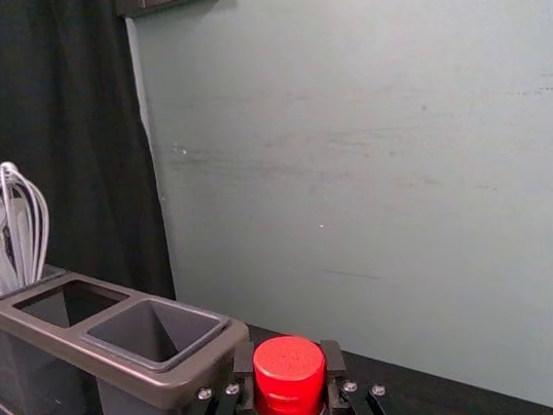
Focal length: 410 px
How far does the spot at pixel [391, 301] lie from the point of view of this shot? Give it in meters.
Close to 0.747m.
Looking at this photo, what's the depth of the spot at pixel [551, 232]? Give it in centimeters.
Close to 59.3cm.
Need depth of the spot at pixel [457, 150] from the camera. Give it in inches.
Close to 24.6in.
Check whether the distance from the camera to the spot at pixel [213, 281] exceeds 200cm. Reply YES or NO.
NO
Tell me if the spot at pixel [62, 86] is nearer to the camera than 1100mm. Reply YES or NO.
YES
